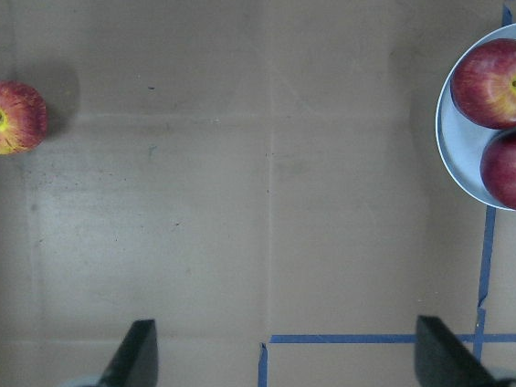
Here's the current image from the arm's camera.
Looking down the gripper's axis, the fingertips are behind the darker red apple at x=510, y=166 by 23.0cm.
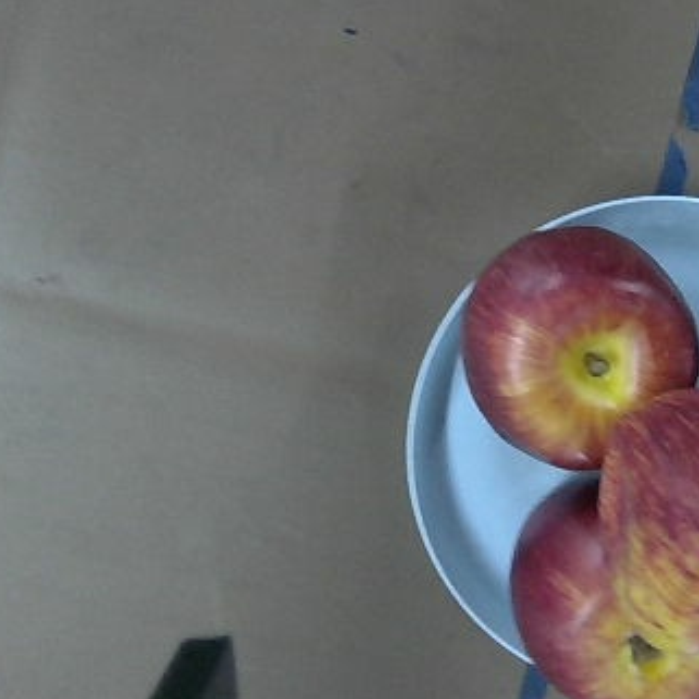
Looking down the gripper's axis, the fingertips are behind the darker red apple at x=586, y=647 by 15.3cm.
